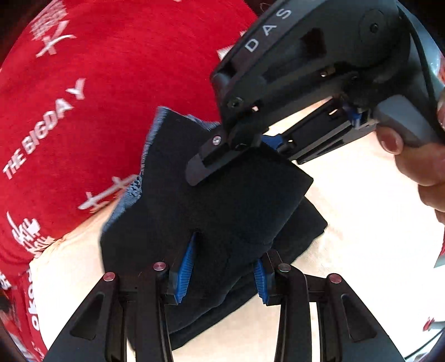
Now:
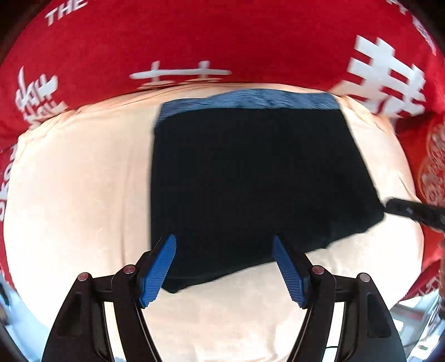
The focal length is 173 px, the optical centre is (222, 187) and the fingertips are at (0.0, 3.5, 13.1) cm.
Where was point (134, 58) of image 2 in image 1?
[75, 193]
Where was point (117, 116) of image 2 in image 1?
[90, 236]
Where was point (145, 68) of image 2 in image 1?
[84, 199]
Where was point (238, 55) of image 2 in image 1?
[131, 160]
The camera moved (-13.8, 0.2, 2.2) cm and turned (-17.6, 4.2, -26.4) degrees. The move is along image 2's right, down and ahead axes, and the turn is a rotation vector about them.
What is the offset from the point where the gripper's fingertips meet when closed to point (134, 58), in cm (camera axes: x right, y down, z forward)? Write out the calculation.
In image 1: (75, 193)
Lens distortion: too large to triangulate
Estimated depth ≈ 17.4 cm
Right of the camera ≈ -12.8 cm
Down from the camera ≈ -19.0 cm
Offset = (right, down, depth) - fingertips = (-12.8, -19.0, 17.4) - (0.0, 3.5, 13.1) = (-12.8, -22.5, 4.3) cm
Between the fingers? no
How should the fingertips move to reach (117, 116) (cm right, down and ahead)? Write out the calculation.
In image 1: (90, 236)
Lens distortion: too large to triangulate
Estimated depth ≈ 24.3 cm
Right of the camera ≈ -18.3 cm
Down from the camera ≈ -12.5 cm
Offset = (right, down, depth) - fingertips = (-18.3, -12.5, 24.3) - (0.0, 3.5, 13.1) = (-18.3, -16.0, 11.2) cm
Between the fingers? no
